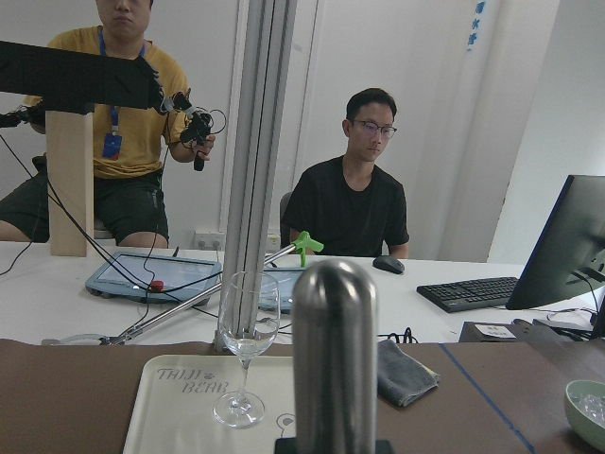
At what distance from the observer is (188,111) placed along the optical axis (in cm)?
123.7

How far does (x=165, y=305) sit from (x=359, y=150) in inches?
38.15

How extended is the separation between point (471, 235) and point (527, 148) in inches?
21.42

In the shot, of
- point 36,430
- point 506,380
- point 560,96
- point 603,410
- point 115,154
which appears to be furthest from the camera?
point 560,96

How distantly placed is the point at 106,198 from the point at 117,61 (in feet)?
2.05

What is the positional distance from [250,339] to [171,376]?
19.2 centimetres

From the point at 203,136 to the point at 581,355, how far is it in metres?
1.11

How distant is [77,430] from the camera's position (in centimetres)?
53.6

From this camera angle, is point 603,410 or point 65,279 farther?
point 65,279

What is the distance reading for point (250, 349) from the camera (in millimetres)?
549

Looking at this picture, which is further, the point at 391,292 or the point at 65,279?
the point at 391,292

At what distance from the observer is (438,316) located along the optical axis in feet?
3.95

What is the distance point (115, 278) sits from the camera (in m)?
1.11

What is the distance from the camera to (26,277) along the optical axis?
1100 millimetres

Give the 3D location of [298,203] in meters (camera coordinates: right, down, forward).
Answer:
(-0.019, -0.103, 1.759)

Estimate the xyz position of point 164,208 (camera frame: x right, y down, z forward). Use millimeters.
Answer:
(-507, -76, 1604)

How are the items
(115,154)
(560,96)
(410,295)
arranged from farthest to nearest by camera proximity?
(560,96), (115,154), (410,295)

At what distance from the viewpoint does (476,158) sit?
2430mm

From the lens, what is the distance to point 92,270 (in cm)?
119.0

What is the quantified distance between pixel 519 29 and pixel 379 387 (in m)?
2.15

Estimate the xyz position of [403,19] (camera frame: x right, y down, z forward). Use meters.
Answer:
(0.578, -1.212, 2.534)

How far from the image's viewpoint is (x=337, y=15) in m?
2.46

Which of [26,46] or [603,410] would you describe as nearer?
[603,410]
